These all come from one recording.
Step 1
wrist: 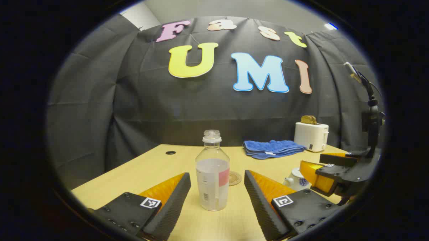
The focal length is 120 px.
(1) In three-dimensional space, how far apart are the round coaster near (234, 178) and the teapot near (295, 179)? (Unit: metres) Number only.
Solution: 0.201
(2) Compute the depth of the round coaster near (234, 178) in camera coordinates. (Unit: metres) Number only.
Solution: 0.333
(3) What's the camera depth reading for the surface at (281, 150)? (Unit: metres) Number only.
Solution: 0.512
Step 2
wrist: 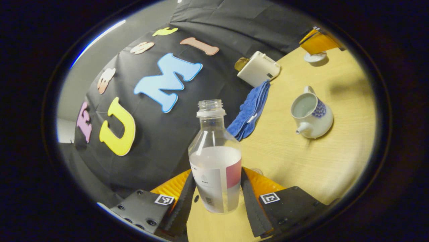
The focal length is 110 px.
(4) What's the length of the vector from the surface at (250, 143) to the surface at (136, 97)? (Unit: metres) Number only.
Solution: 0.700
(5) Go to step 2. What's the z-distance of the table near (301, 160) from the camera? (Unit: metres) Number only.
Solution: 0.149
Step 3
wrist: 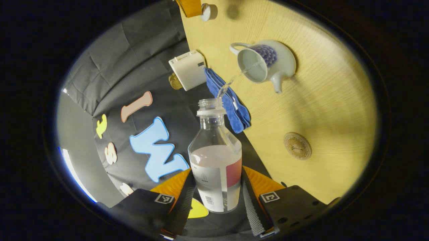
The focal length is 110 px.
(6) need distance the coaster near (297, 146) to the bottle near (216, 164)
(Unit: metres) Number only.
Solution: 0.291
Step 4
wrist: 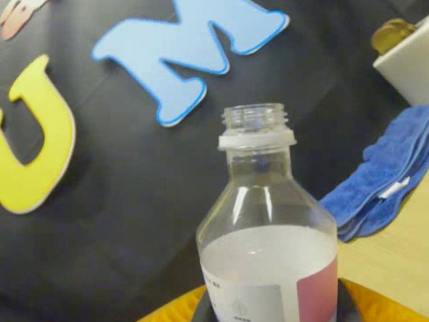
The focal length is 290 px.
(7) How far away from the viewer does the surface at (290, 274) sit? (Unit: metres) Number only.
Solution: 0.088
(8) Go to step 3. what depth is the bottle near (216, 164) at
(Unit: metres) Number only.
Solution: 0.092
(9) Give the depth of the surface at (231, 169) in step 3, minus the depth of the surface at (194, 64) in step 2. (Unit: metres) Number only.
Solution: -0.496
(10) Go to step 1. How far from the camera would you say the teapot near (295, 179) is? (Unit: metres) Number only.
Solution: 0.196
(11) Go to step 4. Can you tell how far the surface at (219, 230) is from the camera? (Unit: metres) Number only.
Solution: 0.103
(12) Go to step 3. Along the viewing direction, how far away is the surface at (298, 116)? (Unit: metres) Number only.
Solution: 0.197
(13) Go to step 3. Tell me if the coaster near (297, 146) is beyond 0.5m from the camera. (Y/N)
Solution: N
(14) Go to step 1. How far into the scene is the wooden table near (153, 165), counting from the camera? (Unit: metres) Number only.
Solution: 0.429
